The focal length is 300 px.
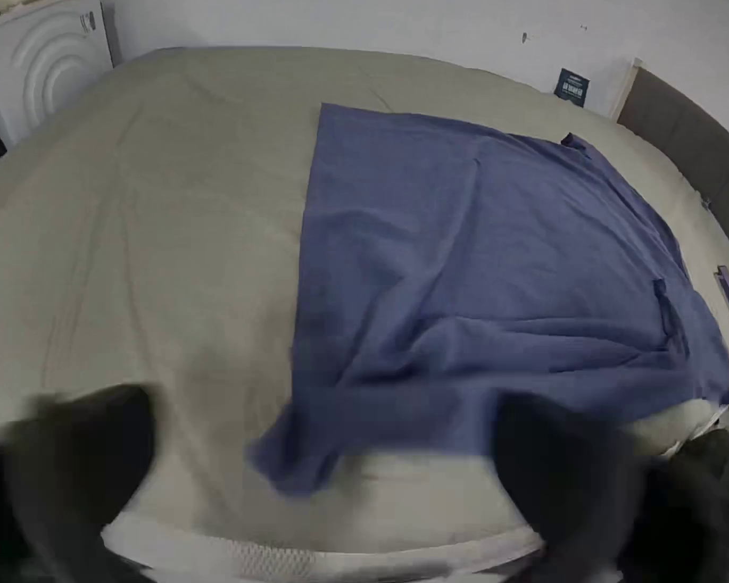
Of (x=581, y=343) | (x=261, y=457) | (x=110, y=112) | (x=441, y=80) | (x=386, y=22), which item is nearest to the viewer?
(x=261, y=457)

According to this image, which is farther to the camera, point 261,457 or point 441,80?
point 441,80

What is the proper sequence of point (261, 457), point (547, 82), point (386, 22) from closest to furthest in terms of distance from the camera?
point (261, 457) → point (386, 22) → point (547, 82)

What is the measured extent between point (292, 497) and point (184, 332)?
5.14 inches

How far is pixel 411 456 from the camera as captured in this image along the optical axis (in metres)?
0.17

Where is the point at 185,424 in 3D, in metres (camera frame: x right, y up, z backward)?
(-0.108, -0.087, -0.156)

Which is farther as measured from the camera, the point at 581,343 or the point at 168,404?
the point at 581,343

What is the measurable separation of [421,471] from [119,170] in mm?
433

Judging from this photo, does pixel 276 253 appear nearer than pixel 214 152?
Yes

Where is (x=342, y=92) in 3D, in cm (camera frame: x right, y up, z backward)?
(-3.0, 35.1, -45.6)

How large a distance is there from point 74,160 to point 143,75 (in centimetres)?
45.3

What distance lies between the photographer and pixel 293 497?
0.15 m

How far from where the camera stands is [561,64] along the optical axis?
819mm

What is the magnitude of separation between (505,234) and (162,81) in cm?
74.5

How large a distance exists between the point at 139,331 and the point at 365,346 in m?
0.16

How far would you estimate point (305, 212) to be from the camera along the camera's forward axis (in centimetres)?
26.5

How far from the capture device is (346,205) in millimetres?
278

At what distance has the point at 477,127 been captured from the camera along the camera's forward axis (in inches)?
16.49

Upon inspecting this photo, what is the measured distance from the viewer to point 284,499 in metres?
0.15

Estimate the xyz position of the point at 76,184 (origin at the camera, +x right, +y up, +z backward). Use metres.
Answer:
(-0.362, 0.124, -0.244)

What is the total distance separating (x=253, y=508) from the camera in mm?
139

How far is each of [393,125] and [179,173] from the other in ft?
0.98

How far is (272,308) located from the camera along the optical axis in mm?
210
